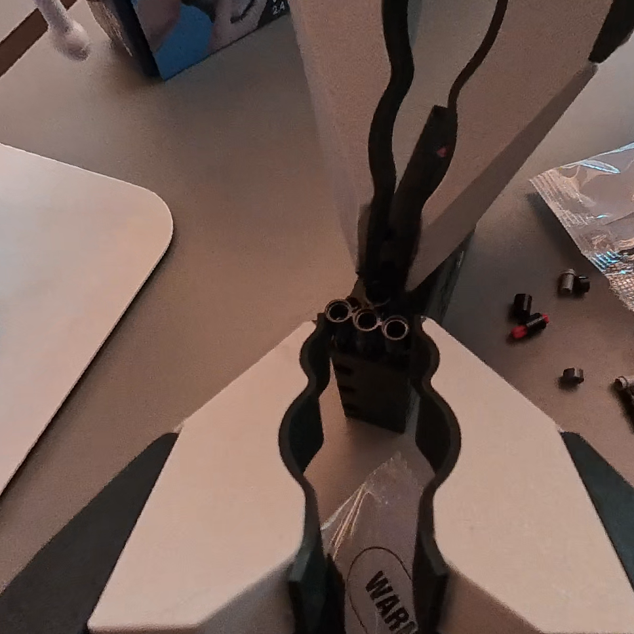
Q1. The spot at [35, 63]: how much farther than the spot at [231, 315]?
[1] 10.5cm [2] 6.6cm
A1. [1]

Q2. Give me the direct distance from the spot at [35, 63] to the spot at [231, 315].
[1] 21.1cm [2] 14.9cm
A2. [1]

Q3. i need the depth for the spot at [99, 430]
[1] 6.8cm [2] 21.1cm [3] 12.0cm
A3. [2]

Q4. Which is the more faraway one, the spot at [112, 434] or the spot at [329, 99]?
[1] the spot at [329, 99] [2] the spot at [112, 434]
A4. [2]

Q5. Which of these two is further from the camera: the spot at [99, 418], the spot at [261, 547]?
[1] the spot at [99, 418] [2] the spot at [261, 547]
A5. [1]

Q6. Using depth, how far is the spot at [261, 547] from the spot at [112, 434]?
[1] 15.6cm [2] 51.9cm [3] 28.5cm
A6. [1]

Q7. need distance the spot at [99, 430] to the spot at [329, 99]
[1] 15.5cm [2] 9.1cm [3] 26.4cm [4] 5.3cm
A7. [1]

